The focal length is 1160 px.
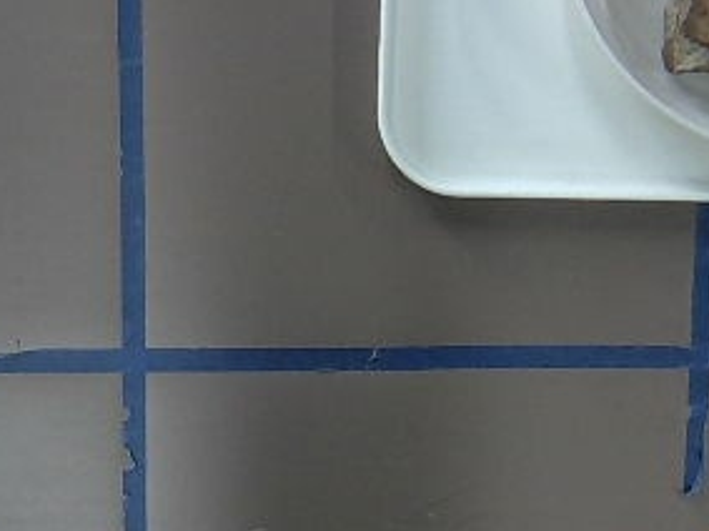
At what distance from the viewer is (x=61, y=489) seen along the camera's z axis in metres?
0.48

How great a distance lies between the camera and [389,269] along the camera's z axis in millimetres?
492

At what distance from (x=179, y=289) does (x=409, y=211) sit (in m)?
0.10

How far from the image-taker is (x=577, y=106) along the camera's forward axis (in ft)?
1.65

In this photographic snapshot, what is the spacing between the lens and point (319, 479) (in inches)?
19.23

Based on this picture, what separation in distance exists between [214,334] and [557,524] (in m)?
0.17

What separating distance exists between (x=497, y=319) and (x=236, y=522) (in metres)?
0.14

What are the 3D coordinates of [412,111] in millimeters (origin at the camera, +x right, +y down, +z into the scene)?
(23, -62, 491)

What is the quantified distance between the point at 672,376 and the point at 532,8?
0.16m

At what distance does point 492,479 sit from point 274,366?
10.5 cm

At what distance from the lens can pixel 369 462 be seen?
0.49 meters

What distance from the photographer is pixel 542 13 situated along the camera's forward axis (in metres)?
0.50

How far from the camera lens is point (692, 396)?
0.50 metres

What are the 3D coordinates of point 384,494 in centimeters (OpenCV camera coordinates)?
(1.3, 9.8, 49.1)

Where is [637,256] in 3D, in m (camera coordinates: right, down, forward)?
(0.118, -0.003, 0.505)

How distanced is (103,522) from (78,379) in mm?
62

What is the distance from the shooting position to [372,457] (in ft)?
1.61

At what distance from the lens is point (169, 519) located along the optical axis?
481mm
